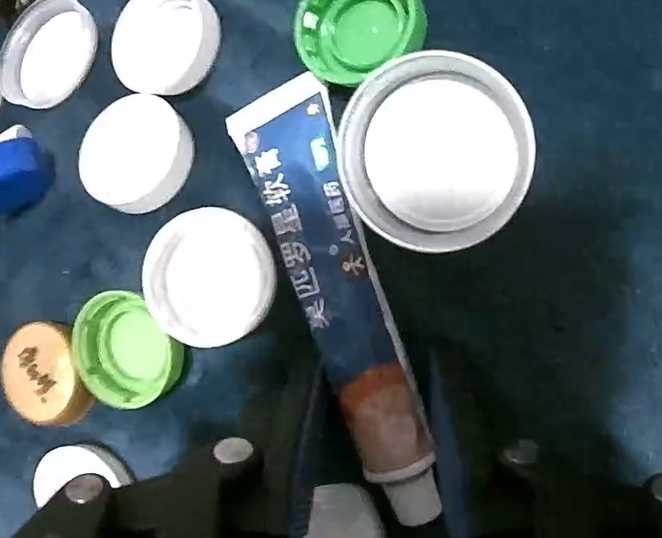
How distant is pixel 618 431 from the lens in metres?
0.10

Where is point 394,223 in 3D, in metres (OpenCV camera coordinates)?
(0.013, -0.009, 0.102)

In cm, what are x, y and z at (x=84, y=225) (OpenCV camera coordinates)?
(-7.0, -1.2, 12.6)

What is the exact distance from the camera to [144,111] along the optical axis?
0.389ft

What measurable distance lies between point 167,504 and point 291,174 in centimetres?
7.4

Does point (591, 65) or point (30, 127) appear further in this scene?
point (30, 127)

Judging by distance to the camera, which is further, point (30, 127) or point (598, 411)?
point (30, 127)

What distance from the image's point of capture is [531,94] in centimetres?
10.5

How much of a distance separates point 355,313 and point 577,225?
0.06m

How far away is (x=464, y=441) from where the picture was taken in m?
0.08

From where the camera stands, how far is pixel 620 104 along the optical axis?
0.10 meters

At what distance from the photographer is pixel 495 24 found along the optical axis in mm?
108

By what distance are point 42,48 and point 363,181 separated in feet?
0.41

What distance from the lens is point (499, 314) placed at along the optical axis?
0.10 m

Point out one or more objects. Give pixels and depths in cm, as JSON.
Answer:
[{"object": "blue tube", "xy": [326, 260], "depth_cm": 10.9}]

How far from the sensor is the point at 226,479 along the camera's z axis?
0.244 ft

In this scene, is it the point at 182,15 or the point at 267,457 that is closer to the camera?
the point at 267,457

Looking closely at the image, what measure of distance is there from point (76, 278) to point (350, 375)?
8.0cm
